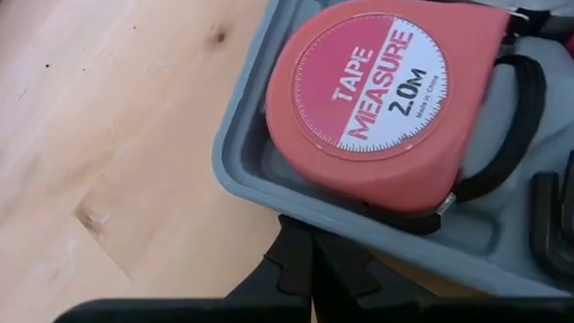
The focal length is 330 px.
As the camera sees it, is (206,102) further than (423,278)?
Yes

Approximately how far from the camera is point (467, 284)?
0.273ft

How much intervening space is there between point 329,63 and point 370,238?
0.153ft

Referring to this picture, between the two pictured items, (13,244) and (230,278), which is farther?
(13,244)

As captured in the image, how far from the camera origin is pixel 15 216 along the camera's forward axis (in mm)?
147

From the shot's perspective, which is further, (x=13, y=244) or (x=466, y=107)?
(x=13, y=244)

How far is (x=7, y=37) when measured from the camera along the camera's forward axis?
0.180m

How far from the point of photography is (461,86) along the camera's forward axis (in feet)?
0.262

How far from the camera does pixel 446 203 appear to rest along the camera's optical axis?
8.7 cm

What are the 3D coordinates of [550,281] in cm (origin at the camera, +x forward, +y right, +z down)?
(8.4, 6.6, 3.0)

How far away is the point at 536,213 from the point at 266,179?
0.242 feet

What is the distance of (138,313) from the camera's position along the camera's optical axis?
33 mm

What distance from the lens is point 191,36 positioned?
0.498 feet

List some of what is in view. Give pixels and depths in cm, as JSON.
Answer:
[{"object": "case", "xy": [268, 195], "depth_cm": 9.5}, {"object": "pink tape measure", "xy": [376, 98], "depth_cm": 8.3}]

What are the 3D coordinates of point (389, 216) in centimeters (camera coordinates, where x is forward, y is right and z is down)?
(9.0, 2.7, 1.5)

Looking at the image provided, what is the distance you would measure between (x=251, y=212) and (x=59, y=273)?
0.088 metres

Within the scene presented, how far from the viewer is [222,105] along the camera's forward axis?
0.139 metres

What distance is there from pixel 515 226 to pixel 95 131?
0.536 feet
